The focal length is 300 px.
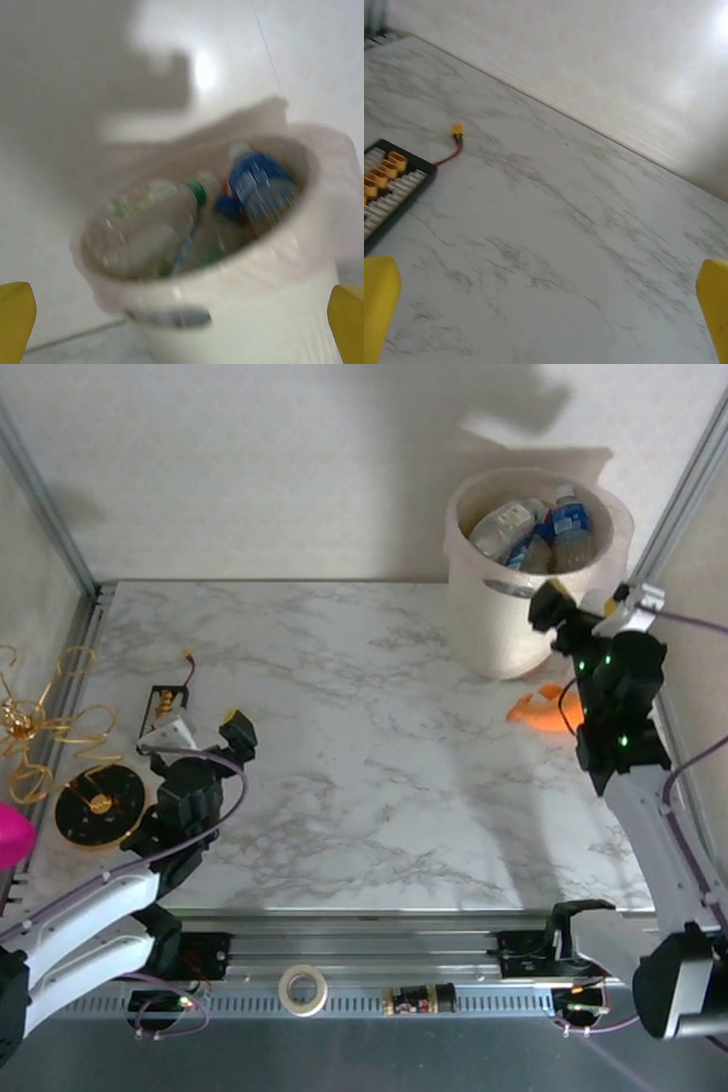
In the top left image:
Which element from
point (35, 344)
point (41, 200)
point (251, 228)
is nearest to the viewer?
point (251, 228)

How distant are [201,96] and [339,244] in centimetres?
28.6

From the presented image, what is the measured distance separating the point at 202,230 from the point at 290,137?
0.137 metres

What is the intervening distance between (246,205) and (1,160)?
384mm

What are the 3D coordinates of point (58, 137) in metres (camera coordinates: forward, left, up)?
(0.450, 0.188, 0.067)

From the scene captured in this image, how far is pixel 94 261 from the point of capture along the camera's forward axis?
294 mm

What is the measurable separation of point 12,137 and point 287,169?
0.395 m

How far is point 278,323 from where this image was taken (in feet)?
0.758

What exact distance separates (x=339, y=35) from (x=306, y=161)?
239mm

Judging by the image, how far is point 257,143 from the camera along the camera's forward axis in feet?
1.239

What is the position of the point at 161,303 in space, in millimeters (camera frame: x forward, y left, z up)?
(211, 15, -87)

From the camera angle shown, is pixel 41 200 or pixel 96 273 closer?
pixel 96 273

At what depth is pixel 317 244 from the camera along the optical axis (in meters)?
0.205

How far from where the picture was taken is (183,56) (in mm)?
411

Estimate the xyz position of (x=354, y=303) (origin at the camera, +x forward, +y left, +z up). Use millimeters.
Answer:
(80, -47, -33)

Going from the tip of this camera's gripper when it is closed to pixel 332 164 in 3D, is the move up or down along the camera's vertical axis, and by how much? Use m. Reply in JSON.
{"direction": "up", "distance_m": 0.051}

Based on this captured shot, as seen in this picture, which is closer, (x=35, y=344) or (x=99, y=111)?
(x=99, y=111)

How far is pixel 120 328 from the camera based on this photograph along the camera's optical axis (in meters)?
0.600

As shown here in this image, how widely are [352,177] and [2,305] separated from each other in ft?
0.797

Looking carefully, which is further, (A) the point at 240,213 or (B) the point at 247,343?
(A) the point at 240,213

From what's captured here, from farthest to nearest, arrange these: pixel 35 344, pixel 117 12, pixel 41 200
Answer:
1. pixel 35 344
2. pixel 41 200
3. pixel 117 12

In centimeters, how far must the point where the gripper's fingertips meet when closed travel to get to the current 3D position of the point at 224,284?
11.3

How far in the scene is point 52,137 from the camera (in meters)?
0.450

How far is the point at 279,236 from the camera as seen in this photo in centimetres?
20.0

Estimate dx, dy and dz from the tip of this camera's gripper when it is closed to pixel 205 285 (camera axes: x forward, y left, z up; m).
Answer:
(0.107, -0.016, -0.033)

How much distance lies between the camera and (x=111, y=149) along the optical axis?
0.462 meters

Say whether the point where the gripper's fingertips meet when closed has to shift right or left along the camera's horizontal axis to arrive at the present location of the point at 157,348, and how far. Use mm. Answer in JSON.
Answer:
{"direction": "left", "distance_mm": 23}
